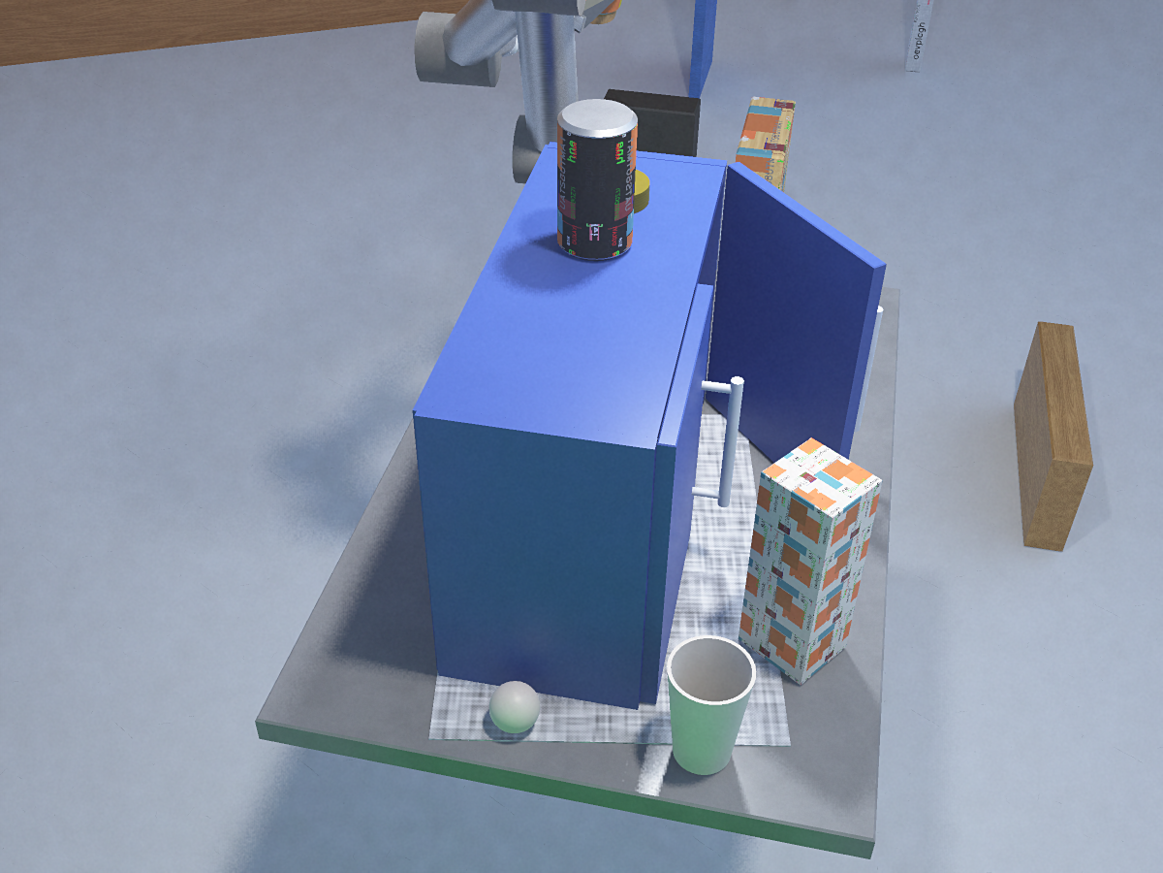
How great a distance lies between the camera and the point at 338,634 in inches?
44.86

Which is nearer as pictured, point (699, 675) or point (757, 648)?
point (699, 675)

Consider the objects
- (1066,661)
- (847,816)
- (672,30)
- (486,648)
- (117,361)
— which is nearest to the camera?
(847,816)

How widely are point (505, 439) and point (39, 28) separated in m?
3.77

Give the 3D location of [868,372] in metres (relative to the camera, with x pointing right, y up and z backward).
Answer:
(0.276, 0.061, -1.206)

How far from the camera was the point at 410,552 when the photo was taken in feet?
4.01

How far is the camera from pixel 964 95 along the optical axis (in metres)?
3.97

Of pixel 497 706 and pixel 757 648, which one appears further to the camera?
pixel 757 648

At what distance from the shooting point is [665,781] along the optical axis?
40.27 inches

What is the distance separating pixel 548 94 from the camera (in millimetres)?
1358

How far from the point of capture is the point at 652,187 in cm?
118.6

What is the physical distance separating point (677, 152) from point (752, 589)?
1.85 metres

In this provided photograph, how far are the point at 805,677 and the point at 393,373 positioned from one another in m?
1.85

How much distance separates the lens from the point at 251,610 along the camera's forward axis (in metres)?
2.26

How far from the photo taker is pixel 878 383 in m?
1.44

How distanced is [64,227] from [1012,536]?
8.066 ft

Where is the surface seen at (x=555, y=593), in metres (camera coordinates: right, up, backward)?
(-0.021, -0.125, -1.004)
